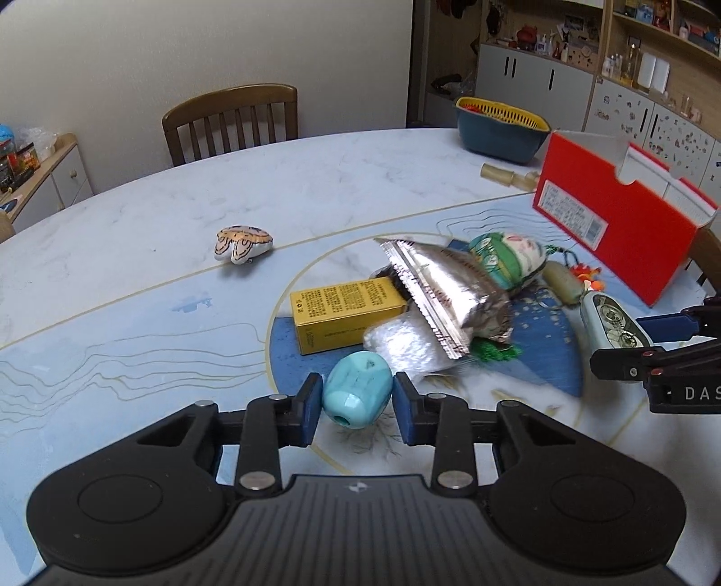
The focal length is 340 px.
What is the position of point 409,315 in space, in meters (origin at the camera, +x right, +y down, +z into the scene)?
(0.032, 0.009, 0.204)

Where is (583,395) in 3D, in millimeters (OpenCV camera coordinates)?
(164, 69, 197)

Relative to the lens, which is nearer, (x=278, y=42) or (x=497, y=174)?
(x=497, y=174)

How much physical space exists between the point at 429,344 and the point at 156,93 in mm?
1153

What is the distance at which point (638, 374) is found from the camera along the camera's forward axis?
0.132 metres

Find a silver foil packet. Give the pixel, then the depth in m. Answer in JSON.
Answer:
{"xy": [444, 295], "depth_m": 0.200}

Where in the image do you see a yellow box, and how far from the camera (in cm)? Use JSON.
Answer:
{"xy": [344, 313], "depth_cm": 21.0}

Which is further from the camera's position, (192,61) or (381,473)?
(192,61)

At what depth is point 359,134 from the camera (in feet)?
1.807

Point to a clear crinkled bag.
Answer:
(405,342)

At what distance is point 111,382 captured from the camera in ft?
0.651

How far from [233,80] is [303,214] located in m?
0.920

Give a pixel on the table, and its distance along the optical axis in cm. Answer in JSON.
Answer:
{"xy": [135, 315], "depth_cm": 24.6}

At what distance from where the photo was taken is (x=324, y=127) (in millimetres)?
1175

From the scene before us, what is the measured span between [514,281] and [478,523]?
8.80 inches

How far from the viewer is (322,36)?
91.8 centimetres

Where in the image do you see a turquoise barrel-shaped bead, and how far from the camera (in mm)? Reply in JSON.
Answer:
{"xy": [358, 394], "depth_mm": 136}

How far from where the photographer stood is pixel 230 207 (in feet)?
1.195

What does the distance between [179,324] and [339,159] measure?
336 mm

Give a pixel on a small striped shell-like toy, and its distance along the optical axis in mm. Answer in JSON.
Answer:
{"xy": [243, 243], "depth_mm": 269}

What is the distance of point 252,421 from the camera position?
0.086 meters

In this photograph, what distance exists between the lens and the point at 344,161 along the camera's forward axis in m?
0.456

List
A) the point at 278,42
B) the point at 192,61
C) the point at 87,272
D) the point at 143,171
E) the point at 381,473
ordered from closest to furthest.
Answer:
the point at 381,473
the point at 87,272
the point at 192,61
the point at 278,42
the point at 143,171
